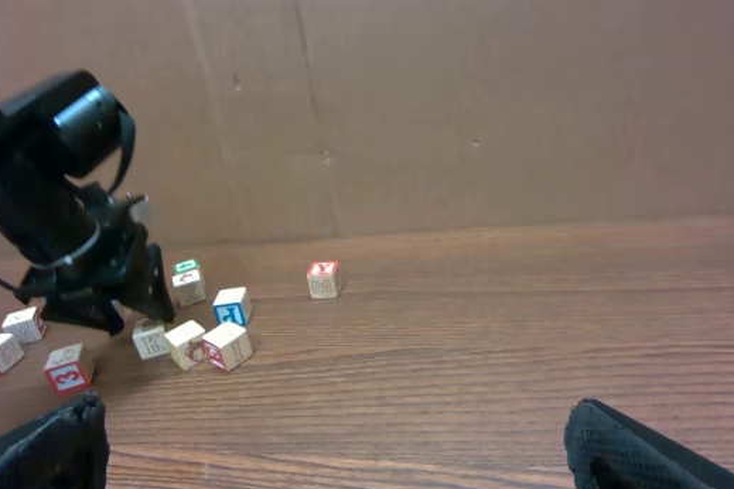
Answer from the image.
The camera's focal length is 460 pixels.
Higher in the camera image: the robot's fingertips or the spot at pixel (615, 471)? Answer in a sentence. In the camera image, the robot's fingertips appear higher than the spot at pixel (615, 471).
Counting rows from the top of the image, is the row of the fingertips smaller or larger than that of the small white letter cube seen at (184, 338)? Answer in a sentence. The row number is larger for the fingertips.
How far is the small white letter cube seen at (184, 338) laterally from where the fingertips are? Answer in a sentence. The horizontal offset in the image from the tool tip to the small white letter cube seen at (184, 338) is 15.4 centimeters left.
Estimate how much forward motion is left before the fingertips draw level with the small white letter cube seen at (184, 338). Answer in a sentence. Moving straight along its axis, the tool tip reaches the level of the small white letter cube seen at (184, 338) after 28.1 centimeters.
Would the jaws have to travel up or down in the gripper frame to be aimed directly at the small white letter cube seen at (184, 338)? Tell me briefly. It's down in the gripper's frame.
